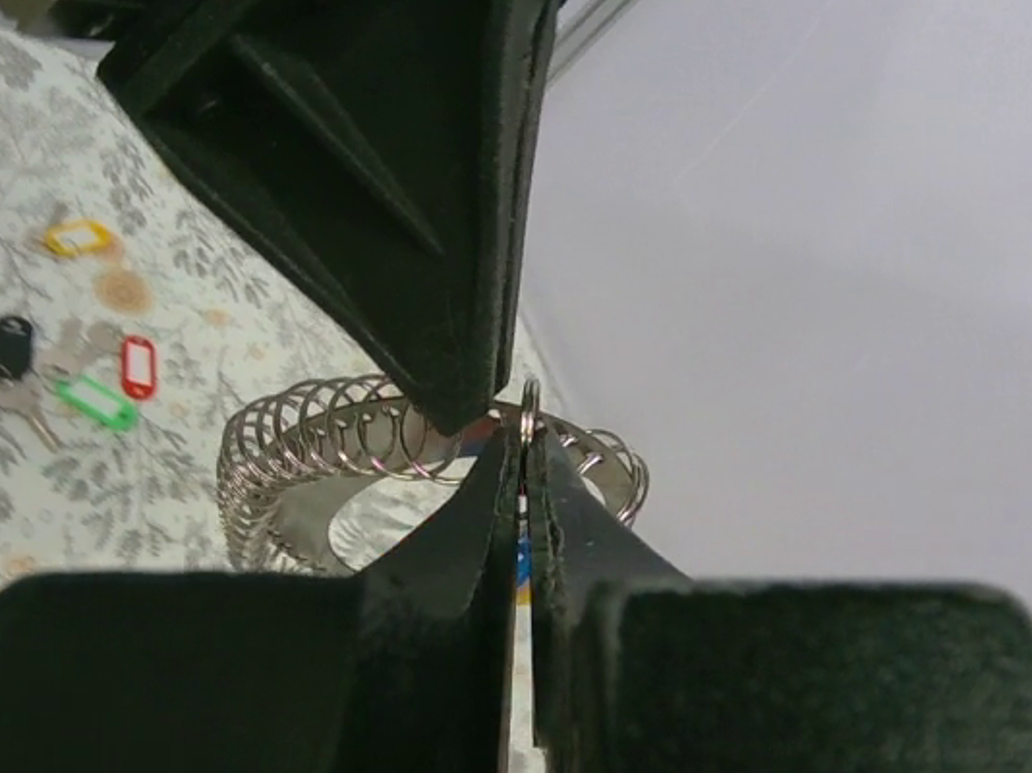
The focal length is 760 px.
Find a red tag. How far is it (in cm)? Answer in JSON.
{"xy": [140, 360], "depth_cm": 49.9}
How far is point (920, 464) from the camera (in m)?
0.658
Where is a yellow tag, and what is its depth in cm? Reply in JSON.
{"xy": [74, 238], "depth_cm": 51.6}
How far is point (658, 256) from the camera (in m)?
0.833
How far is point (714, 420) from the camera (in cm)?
77.8
